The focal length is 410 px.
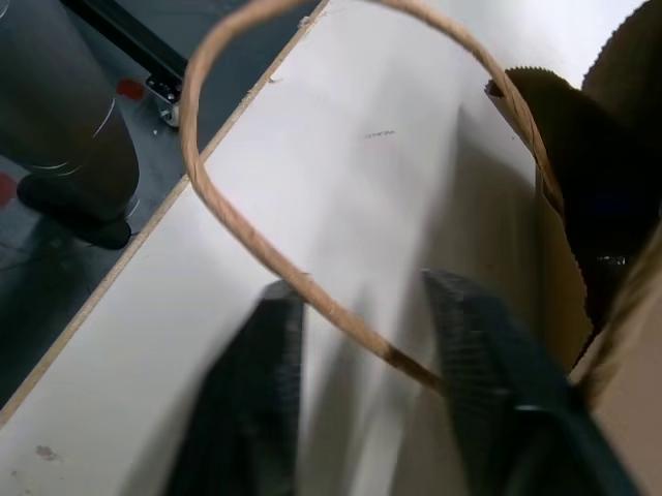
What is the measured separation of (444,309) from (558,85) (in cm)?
9.7

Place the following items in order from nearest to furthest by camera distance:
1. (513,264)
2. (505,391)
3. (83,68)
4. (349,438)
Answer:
(505,391), (349,438), (513,264), (83,68)

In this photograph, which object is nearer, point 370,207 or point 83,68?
point 370,207

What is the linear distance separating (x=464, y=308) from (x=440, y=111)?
0.414ft

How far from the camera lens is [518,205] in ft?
0.638

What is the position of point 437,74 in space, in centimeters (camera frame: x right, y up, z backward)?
(4.9, 7.8, -18.2)

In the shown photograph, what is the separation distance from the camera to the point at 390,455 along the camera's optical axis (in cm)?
12.5

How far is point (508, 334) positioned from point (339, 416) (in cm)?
6.6

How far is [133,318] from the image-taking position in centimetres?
10.1

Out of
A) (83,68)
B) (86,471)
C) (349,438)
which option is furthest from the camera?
(83,68)

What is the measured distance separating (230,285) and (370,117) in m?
0.087

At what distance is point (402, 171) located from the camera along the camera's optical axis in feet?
0.524

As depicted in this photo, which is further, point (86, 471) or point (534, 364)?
point (86, 471)

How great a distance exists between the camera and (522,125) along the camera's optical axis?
0.158 meters

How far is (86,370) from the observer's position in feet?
0.306

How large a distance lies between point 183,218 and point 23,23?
0.583 feet

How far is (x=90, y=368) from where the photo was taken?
0.094 m

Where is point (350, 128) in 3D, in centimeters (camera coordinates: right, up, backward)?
(0.8, 4.4, -15.1)

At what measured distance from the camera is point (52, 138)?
265mm

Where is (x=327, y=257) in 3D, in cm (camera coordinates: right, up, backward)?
(0.0, -0.3, -13.1)

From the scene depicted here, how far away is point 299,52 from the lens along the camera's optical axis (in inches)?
5.76

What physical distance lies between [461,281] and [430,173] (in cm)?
8.8
